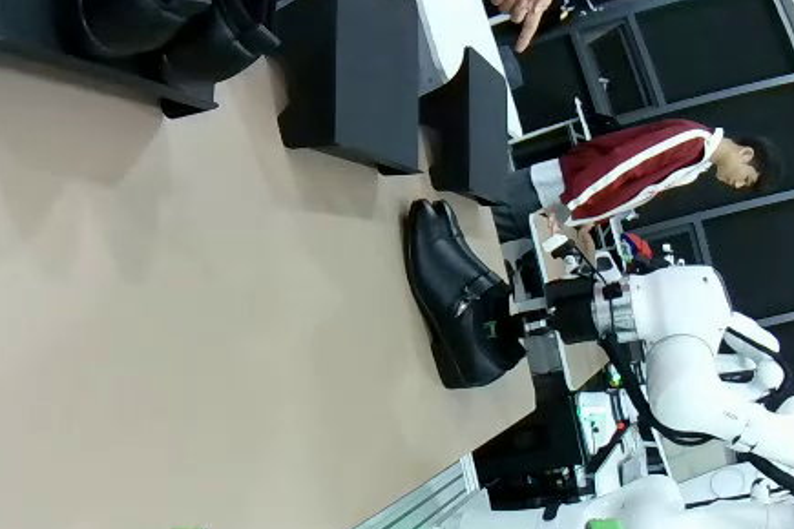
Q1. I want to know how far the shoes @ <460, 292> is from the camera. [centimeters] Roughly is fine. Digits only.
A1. 88

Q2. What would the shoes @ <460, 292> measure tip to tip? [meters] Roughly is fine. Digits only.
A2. 0.27

